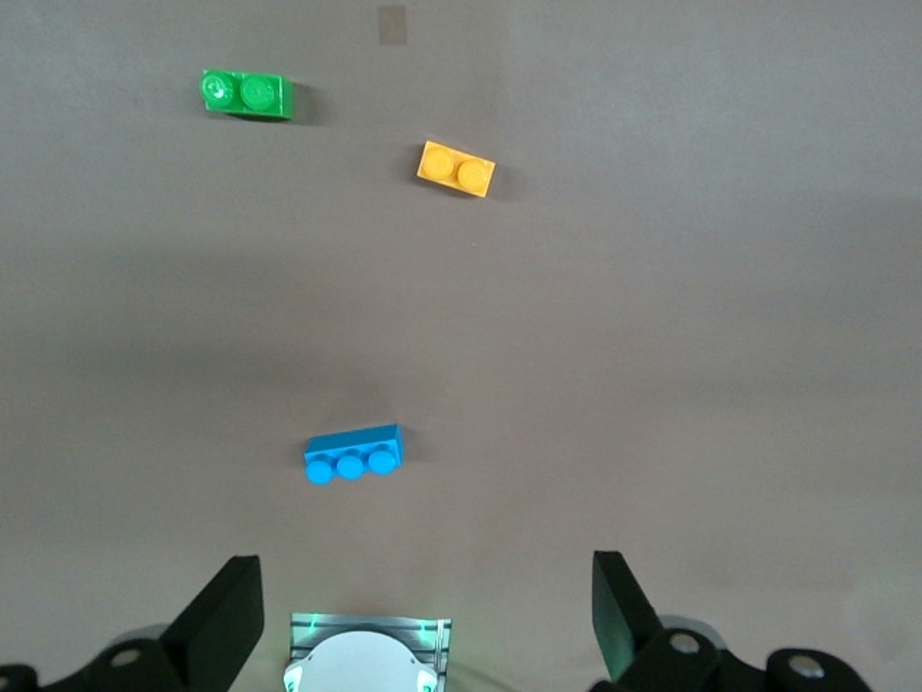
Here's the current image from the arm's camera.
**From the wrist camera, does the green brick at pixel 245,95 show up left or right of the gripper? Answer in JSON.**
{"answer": "left"}

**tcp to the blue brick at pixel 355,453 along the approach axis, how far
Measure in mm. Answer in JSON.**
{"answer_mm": 401}

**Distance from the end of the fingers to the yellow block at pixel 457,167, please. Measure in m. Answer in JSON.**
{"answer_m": 0.391}

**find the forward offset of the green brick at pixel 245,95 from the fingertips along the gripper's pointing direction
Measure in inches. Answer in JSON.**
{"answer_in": 11.9}

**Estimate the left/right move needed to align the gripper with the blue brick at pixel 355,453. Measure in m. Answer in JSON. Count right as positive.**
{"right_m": -0.103}

